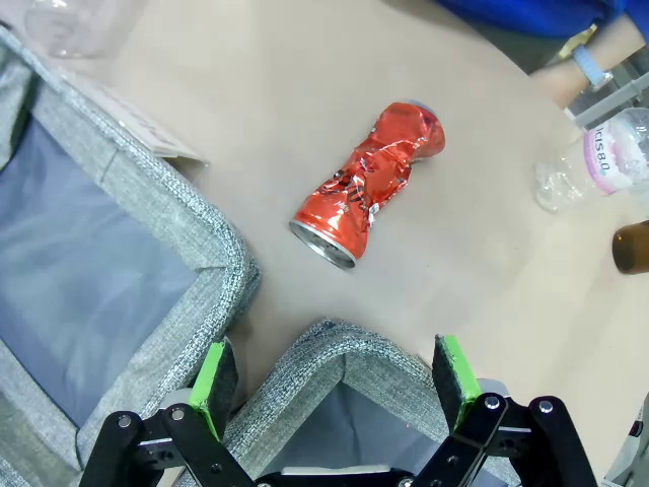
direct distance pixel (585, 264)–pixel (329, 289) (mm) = 258
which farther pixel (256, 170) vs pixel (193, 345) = pixel (256, 170)
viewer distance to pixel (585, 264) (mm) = 299
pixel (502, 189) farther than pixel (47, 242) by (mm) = 66
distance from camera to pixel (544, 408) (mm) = 91
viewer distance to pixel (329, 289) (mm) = 261
